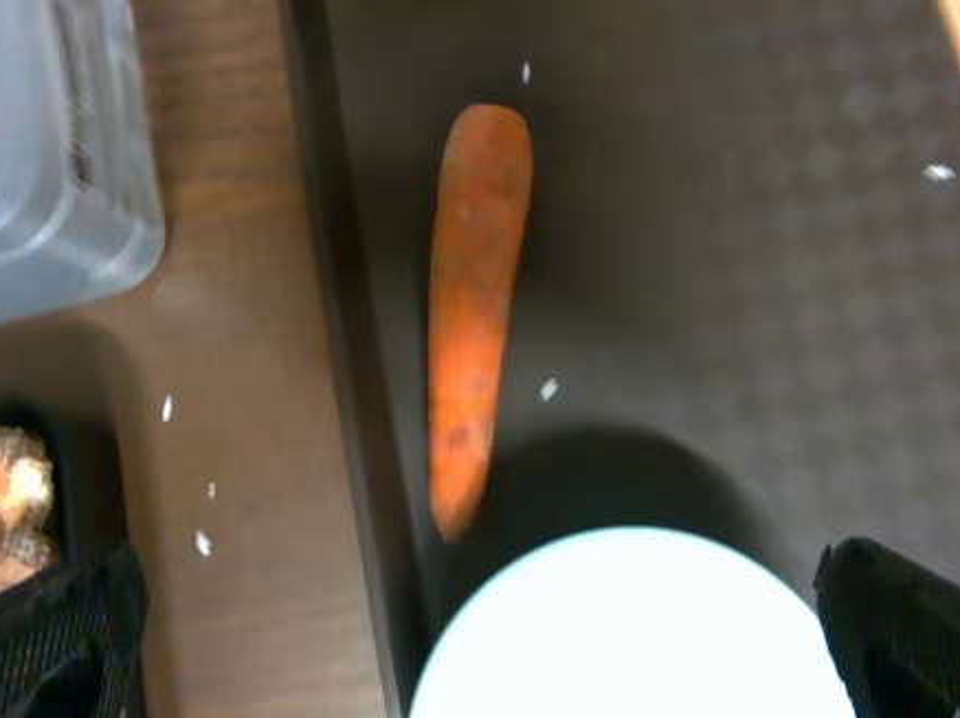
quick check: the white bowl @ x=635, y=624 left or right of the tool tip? right
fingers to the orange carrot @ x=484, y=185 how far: 14.8 cm
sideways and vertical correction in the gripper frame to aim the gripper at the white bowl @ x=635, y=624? 4.2 cm to the right and 8.9 cm down
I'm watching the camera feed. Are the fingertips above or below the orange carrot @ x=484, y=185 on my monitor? below
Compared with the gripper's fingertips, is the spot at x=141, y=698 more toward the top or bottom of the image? bottom
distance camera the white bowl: 19.7 cm
